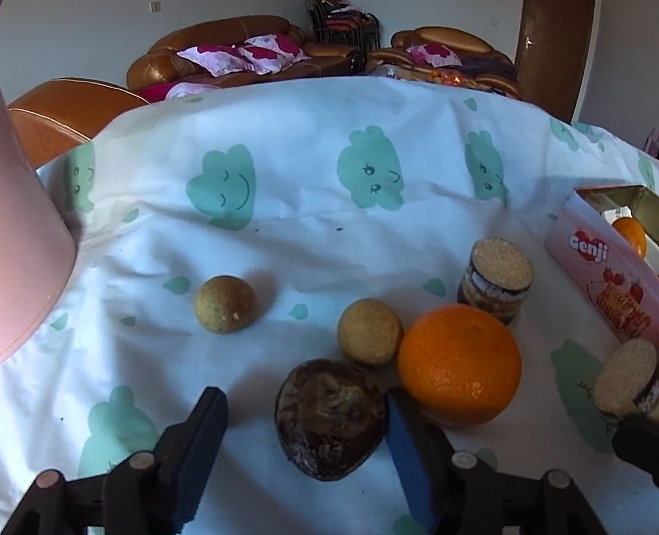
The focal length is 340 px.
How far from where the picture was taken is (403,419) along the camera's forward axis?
91 millimetres

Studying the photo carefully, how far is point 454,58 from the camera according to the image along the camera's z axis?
2.764 meters

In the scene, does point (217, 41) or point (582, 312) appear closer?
point (582, 312)

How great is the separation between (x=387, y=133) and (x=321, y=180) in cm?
5.9

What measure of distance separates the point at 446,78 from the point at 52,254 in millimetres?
2207

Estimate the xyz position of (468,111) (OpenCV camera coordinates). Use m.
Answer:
(0.109, -0.124, 0.229)

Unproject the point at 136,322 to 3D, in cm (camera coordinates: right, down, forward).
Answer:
(-8.8, 2.3, 13.6)

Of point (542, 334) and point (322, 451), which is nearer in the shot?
point (322, 451)

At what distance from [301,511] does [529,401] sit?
10.4 cm

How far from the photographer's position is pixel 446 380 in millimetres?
97

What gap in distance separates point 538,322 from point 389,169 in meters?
0.136

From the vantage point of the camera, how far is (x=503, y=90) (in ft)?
8.485

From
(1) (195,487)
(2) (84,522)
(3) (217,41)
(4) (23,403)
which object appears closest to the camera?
(2) (84,522)

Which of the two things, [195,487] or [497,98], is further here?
[497,98]

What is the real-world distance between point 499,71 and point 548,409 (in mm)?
3683

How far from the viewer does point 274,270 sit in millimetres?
162

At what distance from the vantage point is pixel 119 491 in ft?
0.171

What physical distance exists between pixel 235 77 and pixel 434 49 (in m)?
2.218

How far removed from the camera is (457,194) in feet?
0.709

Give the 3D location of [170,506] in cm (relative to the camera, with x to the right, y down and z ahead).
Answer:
(-3.5, 5.3, 5.6)

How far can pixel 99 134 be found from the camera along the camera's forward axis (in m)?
0.190

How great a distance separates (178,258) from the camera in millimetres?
165

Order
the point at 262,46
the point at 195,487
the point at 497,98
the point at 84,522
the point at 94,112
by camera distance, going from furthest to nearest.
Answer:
the point at 262,46 > the point at 94,112 > the point at 497,98 > the point at 195,487 > the point at 84,522
